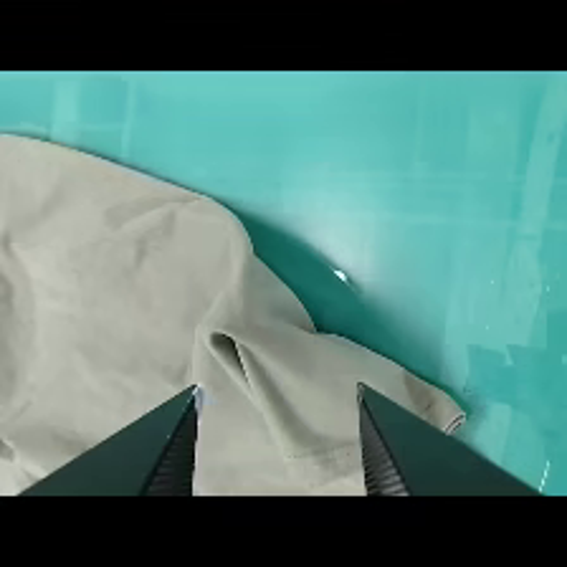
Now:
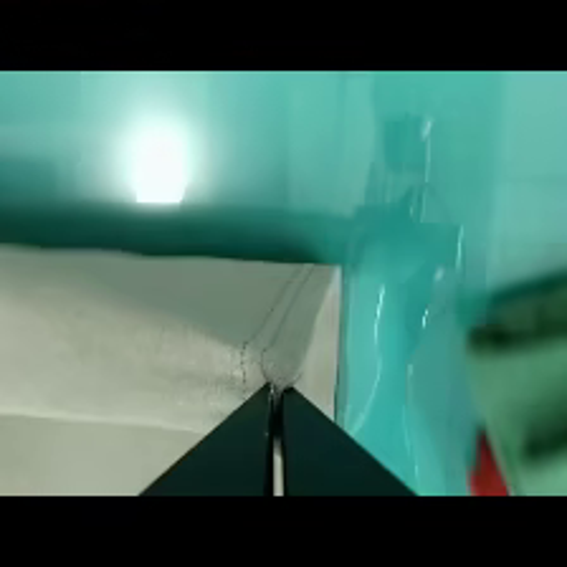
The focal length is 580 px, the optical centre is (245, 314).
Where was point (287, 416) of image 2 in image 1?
on the gripper
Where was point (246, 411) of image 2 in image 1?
on the gripper
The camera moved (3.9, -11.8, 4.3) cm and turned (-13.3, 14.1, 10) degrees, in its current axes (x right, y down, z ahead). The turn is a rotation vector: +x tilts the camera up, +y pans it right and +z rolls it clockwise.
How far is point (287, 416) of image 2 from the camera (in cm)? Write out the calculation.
Match in image 1: it moves with the camera, so can't triangulate
Depth by eye ≈ 14.0 cm
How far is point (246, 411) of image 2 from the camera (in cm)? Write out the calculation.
Match in image 1: it moves with the camera, so can't triangulate
Depth by eye ≈ 14.4 cm
